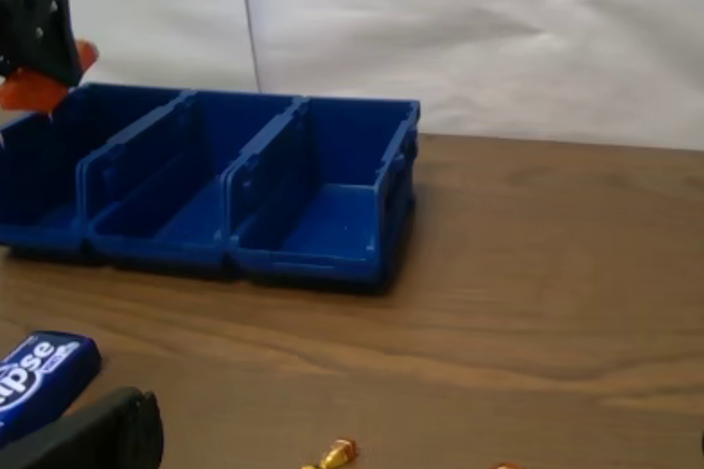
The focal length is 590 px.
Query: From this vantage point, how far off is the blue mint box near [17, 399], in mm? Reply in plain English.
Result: Approximately 283 mm.
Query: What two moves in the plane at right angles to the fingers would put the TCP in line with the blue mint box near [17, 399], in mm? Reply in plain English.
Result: 207 mm to the left and 139 mm down in the gripper's own frame.
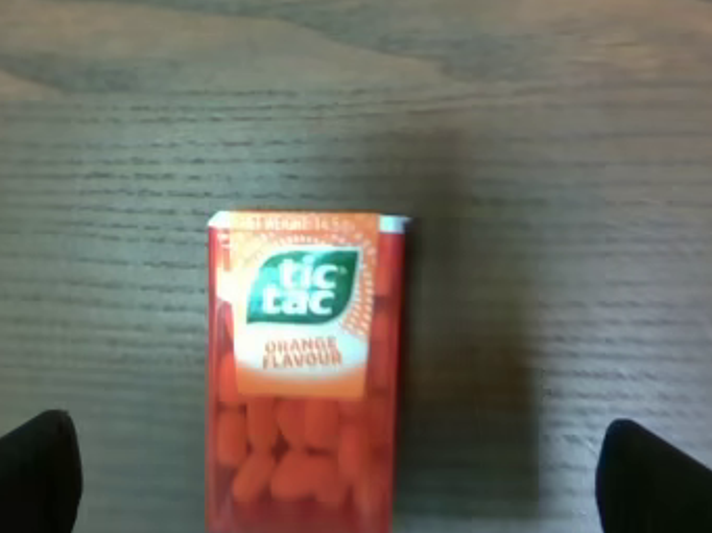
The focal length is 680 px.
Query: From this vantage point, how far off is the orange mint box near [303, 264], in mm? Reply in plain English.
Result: Approximately 129 mm.
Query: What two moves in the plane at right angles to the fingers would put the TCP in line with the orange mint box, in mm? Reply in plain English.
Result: 7 mm to the left and 8 mm up in the gripper's own frame.
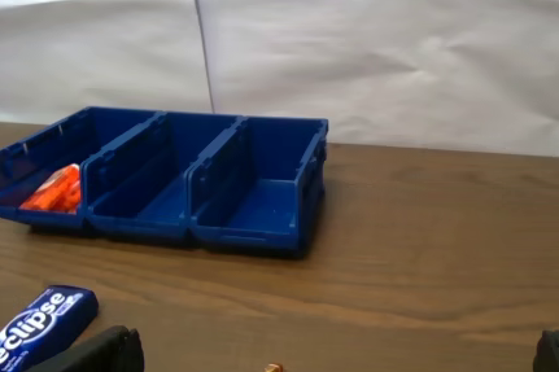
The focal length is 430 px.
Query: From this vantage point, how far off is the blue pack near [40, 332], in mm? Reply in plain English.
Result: Approximately 284 mm.
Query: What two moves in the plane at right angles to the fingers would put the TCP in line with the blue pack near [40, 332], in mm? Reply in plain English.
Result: 207 mm to the left and 139 mm down in the gripper's own frame.
